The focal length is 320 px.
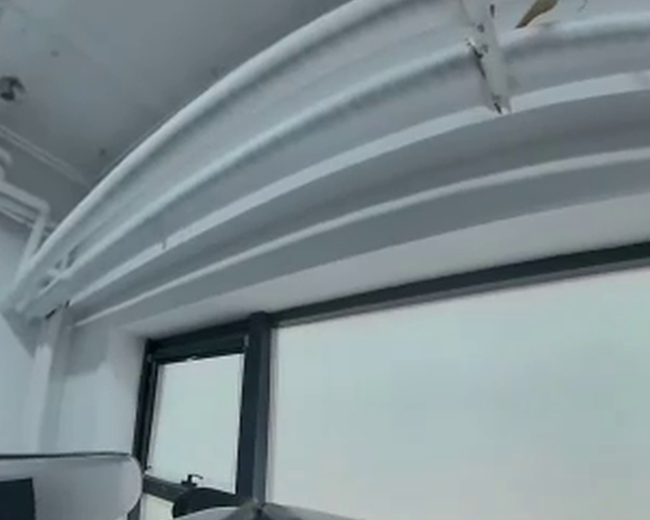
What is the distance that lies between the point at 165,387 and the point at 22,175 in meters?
2.129

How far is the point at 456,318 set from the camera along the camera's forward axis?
3.921 feet

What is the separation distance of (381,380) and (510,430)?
0.493 m

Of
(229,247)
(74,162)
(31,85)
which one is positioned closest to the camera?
(229,247)

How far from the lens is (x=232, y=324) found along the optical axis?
1618 mm

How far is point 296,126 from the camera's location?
94.5 centimetres

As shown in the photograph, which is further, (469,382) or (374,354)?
(374,354)

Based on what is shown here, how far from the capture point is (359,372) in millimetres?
1265

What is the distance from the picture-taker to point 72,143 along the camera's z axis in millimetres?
2224

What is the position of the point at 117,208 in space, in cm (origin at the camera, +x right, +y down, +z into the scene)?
(-77.0, -23.2, 110.7)

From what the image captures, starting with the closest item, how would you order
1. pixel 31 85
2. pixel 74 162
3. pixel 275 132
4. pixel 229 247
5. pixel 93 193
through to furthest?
1. pixel 275 132
2. pixel 93 193
3. pixel 229 247
4. pixel 31 85
5. pixel 74 162

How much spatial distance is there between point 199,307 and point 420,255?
984mm

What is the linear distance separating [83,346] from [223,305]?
1345mm

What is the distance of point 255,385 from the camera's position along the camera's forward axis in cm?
137.3

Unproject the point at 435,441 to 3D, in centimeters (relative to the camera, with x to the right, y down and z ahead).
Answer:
(40.7, 60.4, 101.9)

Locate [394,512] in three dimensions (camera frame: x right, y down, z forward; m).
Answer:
(0.287, 0.865, 0.944)

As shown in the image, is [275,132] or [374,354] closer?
[275,132]

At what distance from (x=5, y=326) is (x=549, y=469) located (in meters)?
3.299

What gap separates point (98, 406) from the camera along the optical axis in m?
1.481

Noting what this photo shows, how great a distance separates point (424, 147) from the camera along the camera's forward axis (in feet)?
3.398

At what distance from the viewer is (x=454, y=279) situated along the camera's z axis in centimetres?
121.4

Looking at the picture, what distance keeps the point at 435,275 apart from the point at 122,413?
6.148ft
